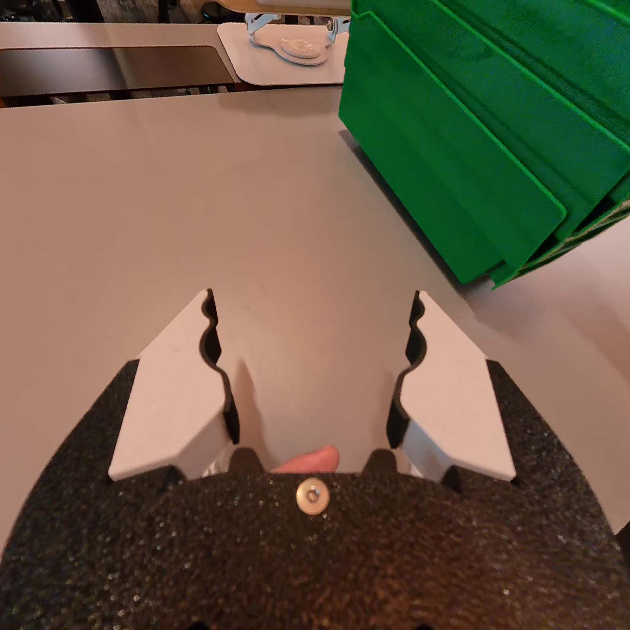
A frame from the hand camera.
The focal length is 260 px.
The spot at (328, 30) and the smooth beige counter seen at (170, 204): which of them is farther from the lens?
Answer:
The spot at (328, 30) lies farther out.
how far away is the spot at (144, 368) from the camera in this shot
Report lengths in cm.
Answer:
About 8.3 centimeters from the camera.
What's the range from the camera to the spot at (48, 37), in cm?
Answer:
Its depth is about 33.7 centimeters.
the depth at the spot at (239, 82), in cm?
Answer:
It's about 36.3 centimeters away.
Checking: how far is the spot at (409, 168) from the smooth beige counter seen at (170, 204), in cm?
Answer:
roughly 24.0 centimeters
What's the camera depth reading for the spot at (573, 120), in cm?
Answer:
I'd say 15.0 centimeters.
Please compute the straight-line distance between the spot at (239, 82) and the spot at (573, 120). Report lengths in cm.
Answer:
That's roughly 39.0 centimeters.
